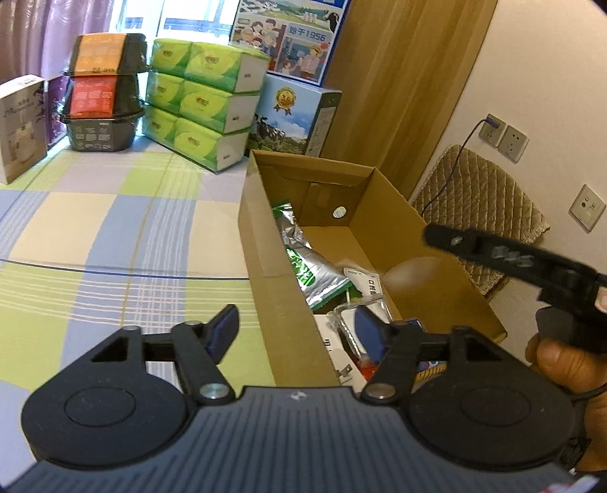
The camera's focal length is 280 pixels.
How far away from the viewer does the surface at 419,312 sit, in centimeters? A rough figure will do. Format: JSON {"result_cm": 36}
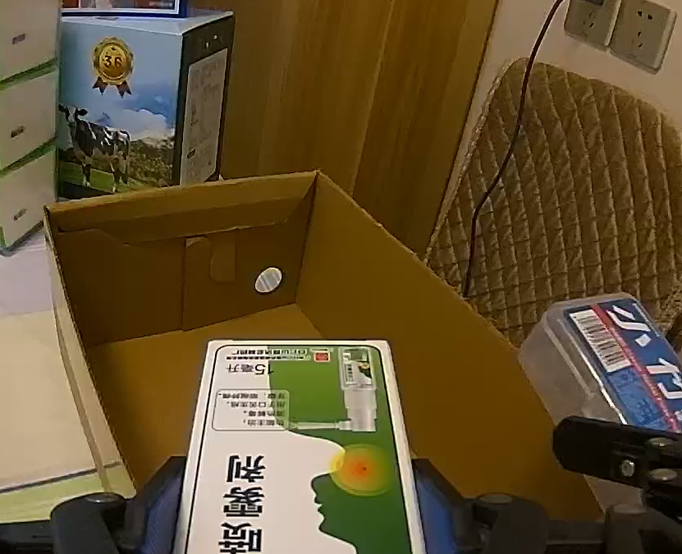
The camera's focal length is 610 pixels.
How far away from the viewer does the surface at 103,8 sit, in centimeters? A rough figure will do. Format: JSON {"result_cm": 53}
